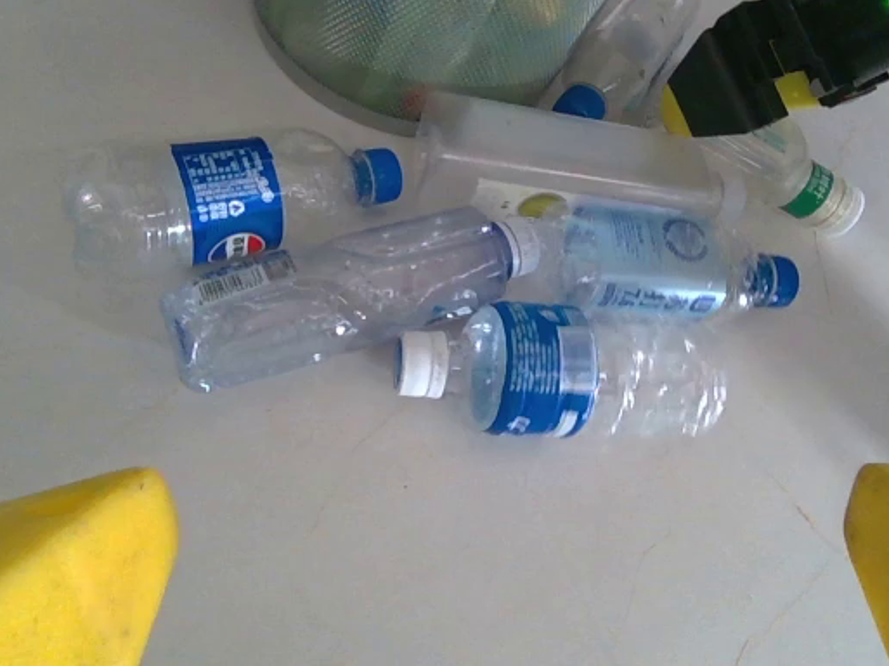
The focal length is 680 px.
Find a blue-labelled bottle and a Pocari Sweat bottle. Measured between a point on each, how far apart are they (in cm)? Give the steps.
Blue-labelled bottle: pixel (153, 207), depth ≈ 29.2 cm
Pocari Sweat bottle: pixel (276, 311), depth ≈ 29.4 cm
Gap in the image plane ≈ 6.9 cm
Depth gap = 29.4 - 29.2 = 0.2 cm
Total distance = √(gap in the image plane² + depth gap²) = √(6.9² + 0.2²) = 6.9 cm
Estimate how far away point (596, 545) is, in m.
0.34
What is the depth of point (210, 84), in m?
0.40
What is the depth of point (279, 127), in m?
0.40
